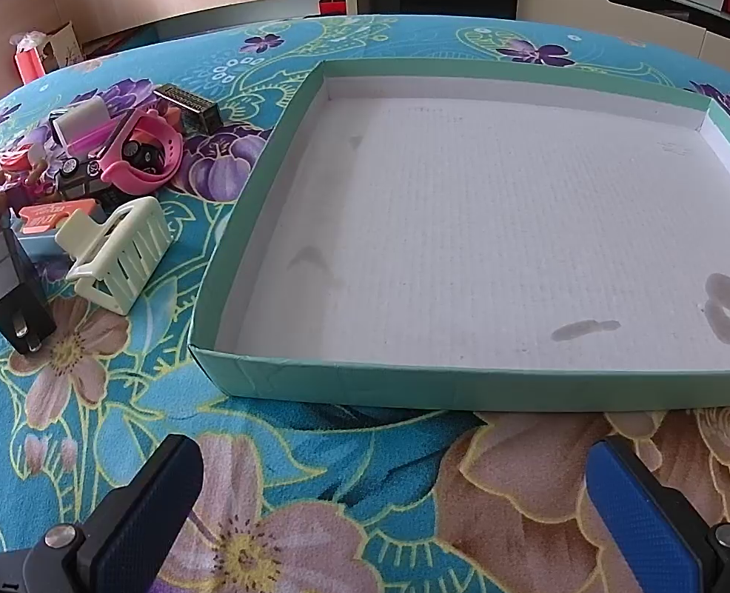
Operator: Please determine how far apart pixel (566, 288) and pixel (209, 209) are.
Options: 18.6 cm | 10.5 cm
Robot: 18.6 cm
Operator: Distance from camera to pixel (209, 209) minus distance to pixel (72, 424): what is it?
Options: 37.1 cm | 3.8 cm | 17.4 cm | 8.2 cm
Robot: 8.2 cm
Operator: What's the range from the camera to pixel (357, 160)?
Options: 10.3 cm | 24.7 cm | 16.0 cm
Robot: 24.7 cm
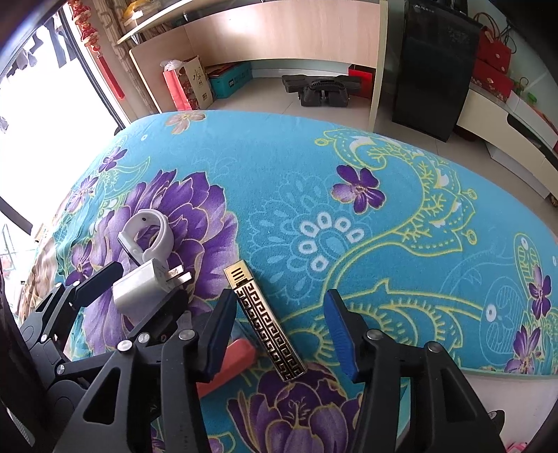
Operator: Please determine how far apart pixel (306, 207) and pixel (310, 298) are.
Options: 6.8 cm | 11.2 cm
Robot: 6.8 cm
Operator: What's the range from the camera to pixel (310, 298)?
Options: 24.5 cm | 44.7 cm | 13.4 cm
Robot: 13.4 cm
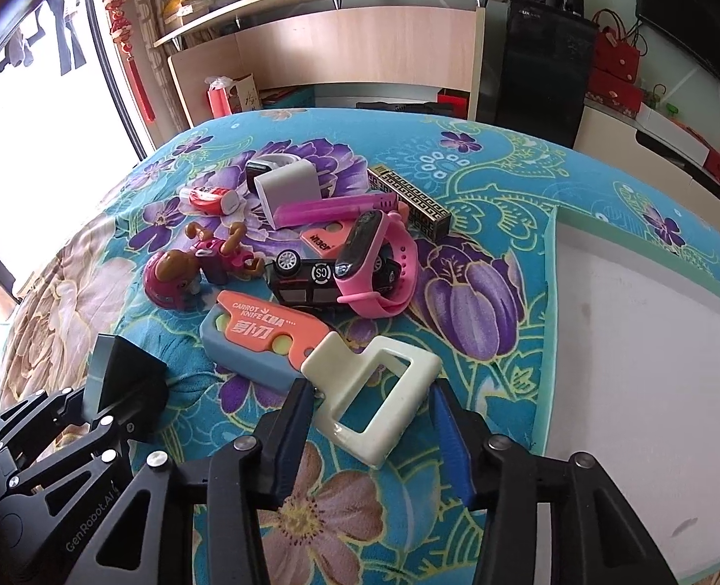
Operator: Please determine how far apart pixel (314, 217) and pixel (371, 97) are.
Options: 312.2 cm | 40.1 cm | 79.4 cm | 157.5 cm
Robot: 157.5 cm
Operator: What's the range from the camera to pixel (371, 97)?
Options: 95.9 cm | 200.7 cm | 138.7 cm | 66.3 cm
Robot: 138.7 cm
